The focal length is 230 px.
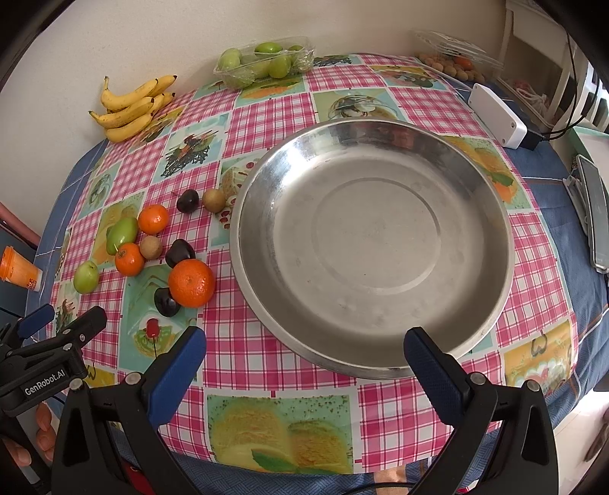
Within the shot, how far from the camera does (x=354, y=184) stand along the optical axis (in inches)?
8.32

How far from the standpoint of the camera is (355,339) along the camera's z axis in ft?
0.513

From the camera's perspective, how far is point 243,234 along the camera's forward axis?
6.89 inches

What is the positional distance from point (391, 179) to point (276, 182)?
11.1 cm

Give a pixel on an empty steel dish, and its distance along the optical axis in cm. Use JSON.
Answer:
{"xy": [375, 244], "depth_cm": 18.6}

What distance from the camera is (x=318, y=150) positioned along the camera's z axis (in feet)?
0.713

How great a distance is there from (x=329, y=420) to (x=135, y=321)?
210 millimetres

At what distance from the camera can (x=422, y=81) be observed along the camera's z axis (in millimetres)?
271

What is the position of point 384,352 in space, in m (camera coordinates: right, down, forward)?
(0.054, 0.060, 0.141)

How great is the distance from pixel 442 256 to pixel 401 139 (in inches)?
4.99

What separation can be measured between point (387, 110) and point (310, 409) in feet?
1.128

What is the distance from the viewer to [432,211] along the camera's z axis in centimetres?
18.9

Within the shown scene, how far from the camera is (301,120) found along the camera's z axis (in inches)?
10.43

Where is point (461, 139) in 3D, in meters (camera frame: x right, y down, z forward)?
(0.202, -0.156, 0.217)

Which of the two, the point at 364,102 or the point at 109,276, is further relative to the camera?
the point at 364,102

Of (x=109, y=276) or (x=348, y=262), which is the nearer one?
(x=348, y=262)

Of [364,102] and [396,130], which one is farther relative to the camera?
[364,102]

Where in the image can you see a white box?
[497,115]

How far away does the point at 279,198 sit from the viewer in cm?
21.2
